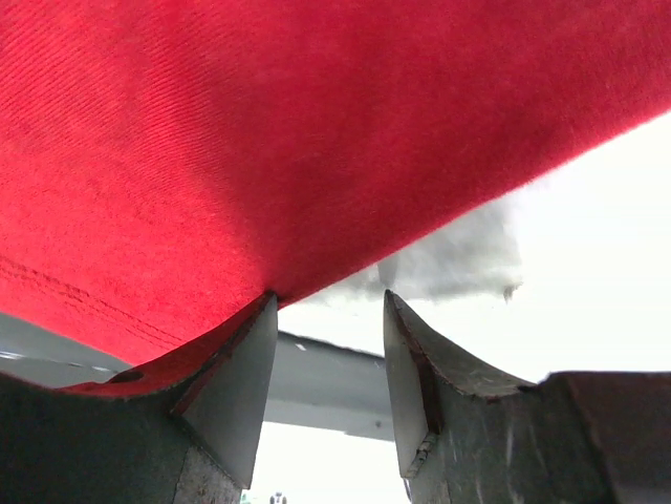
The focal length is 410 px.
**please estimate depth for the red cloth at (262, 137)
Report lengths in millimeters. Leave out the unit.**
97

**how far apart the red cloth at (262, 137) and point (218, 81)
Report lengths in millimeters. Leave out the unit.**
16

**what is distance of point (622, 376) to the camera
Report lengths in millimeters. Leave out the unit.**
34

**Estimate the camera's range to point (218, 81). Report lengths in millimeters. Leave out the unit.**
86

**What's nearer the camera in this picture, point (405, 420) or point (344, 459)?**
point (405, 420)

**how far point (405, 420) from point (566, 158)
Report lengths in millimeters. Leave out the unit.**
73

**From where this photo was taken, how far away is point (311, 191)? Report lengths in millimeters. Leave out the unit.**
110

